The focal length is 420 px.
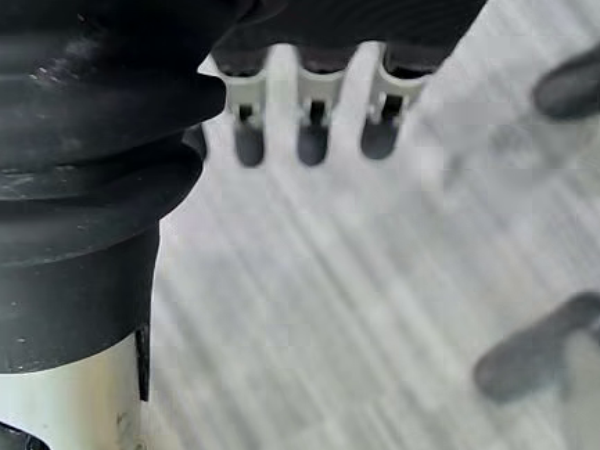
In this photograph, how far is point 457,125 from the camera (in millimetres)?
547

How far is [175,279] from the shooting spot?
66.5 centimetres

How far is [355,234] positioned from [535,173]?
227 mm

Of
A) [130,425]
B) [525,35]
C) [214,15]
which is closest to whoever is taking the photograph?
[214,15]

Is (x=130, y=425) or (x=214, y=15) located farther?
(x=130, y=425)

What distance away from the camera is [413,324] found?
0.590 metres

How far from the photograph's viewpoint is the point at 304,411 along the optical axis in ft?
2.099

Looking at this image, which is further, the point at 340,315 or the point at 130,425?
the point at 340,315

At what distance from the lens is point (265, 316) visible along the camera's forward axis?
0.635 m

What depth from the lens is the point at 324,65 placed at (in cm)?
13.7

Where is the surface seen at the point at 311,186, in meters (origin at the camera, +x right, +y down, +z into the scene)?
(0.015, -0.054, 0.595)

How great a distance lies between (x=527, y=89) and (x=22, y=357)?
58.8 centimetres

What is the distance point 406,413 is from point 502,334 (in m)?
0.168

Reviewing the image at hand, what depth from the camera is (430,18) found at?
0.099m

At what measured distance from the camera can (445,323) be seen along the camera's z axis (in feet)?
1.906

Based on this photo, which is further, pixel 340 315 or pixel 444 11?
pixel 340 315

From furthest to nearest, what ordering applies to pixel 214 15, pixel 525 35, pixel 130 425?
pixel 525 35 → pixel 130 425 → pixel 214 15

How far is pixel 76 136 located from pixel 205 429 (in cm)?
73.8

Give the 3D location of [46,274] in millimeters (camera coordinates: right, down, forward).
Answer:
(-37, 7, 57)

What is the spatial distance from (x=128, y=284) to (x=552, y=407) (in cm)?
63.8

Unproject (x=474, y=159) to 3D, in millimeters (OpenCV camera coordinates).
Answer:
(217, -82, 549)

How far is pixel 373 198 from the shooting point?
579mm
